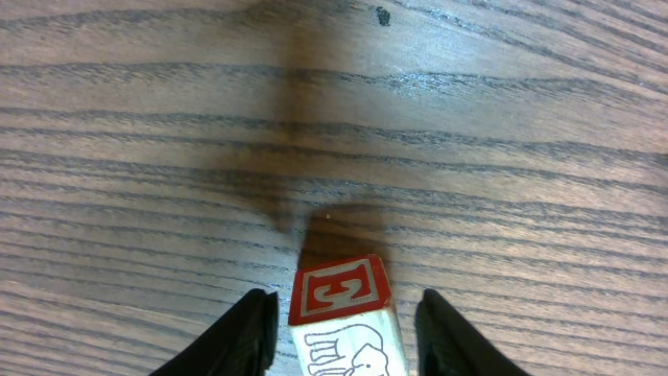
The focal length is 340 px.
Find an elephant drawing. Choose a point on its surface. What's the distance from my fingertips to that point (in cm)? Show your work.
Where the fingertips would meet: pixel (332, 309), depth: about 9.5 cm
Elephant drawing: pixel (347, 354), depth: about 9.3 cm
Ahead = object depth - fingertip depth = 9.3 - 9.5 = -0.2 cm
Right of the fingertips: about 0.4 cm
Down from the fingertips: about 1.2 cm
Distance = sqrt(ahead^2 + right^2 + down^2) = sqrt((-0.2)^2 + 0.4^2 + 1.2^2) = 1.3 cm
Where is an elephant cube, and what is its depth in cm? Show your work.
Pixel: (344, 324)
Edges: (292, 336), (394, 313)
Span in pixels = sqrt((394 - 292)^2 + (336 - 313)^2) = 105 px
Real span: about 2.8 cm
Distance = focal length * real span / span in pixels = 340 * 2.8 / 105 = 9.1 cm
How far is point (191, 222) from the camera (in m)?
0.114
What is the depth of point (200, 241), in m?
0.116
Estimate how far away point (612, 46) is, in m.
0.099
